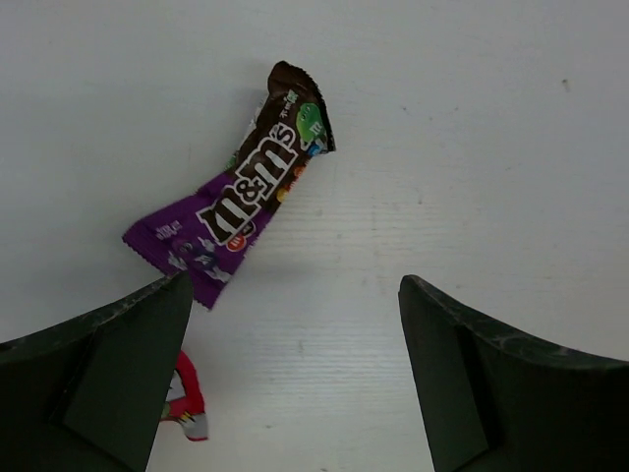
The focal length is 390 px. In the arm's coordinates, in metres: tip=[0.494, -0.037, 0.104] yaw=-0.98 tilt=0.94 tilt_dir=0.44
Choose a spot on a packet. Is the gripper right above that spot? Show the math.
Packet: at (201, 235)
Where the gripper would land: (270, 272)
Error right in the image ≈ -0.039 m
Error up in the image ≈ 0.021 m
Image right, in the arm's axes = (cos(yaw), sin(yaw)) = (cos(-0.98), sin(-0.98)) = (0.557, -0.830)
Image up, in the arm's axes = (-sin(yaw), cos(yaw)) = (0.830, 0.557)
Move = error right × image right + error up × image up = -0.039 × (0.557, -0.830) + 0.021 × (0.830, 0.557) = (-0.004, 0.044) m
New position = tip + move = (0.494, -0.037) + (-0.004, 0.044) = (0.490, 0.007) m
Length of the move = √((-0.004)² + 0.044²) = 0.044 m
Lined up (within 0.02 m)? 0.044 ≥ 0.02, so no
